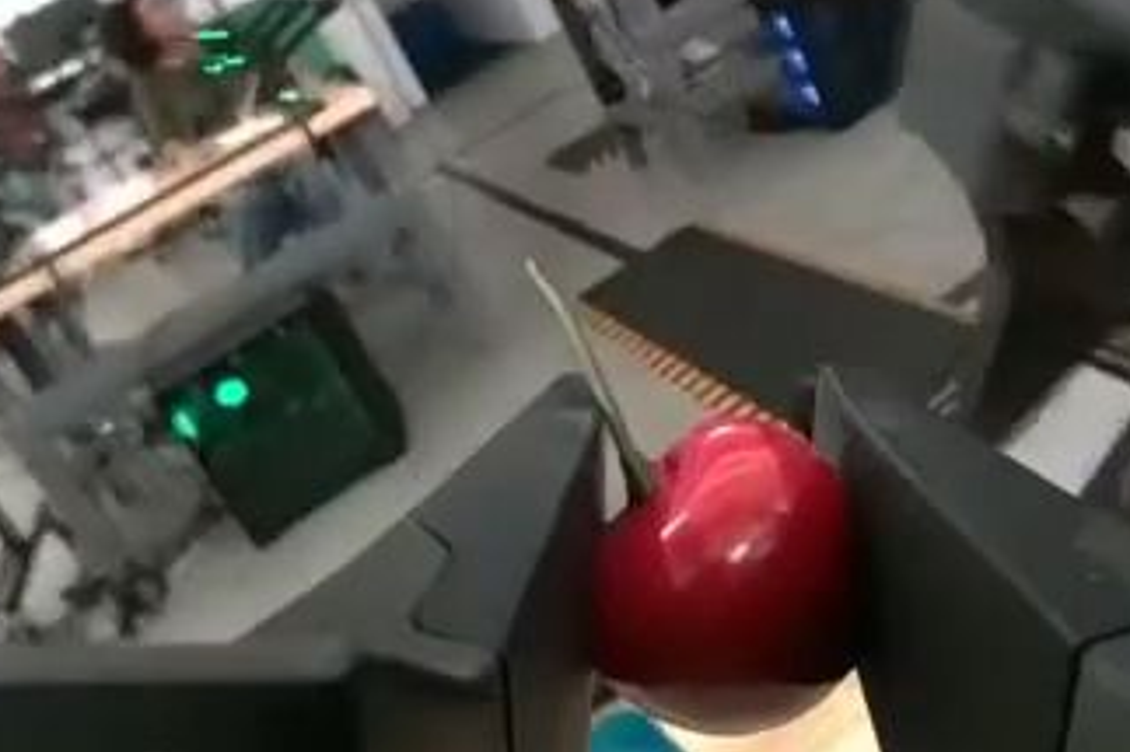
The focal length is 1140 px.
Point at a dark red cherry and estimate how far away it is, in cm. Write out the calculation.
Position in the image: (718, 571)
Edges: (722, 417), (722, 732)
Apparent size = 732 - 417 = 315 px
Physical size: about 2.5 cm
Depth = focal length * physical size / apparent size = 1140 * 2.5 / 315 = 9.0 cm
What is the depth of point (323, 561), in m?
2.587
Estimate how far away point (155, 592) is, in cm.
279.9
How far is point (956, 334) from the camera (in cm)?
232.9
